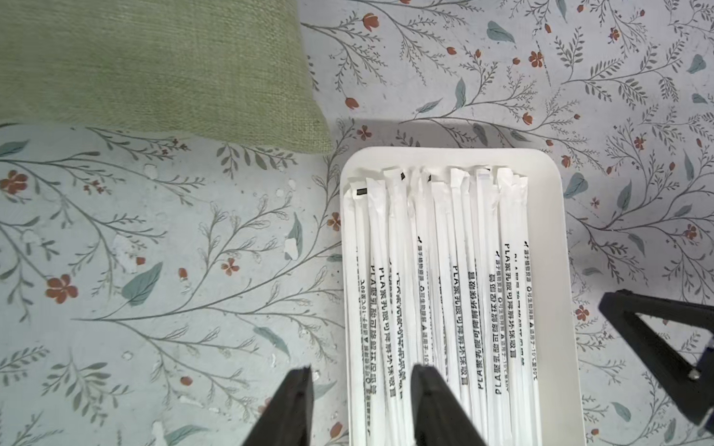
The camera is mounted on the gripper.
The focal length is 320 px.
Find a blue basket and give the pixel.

I don't see a blue basket.

does the point at <427, 374> sit further than 0.14 m away from the lens
(yes/no)

no

i need the depth for the point at <295, 83>

About 0.176 m.

what is distance of the straws at <455, 291> to the camera

0.261 m, roughly.

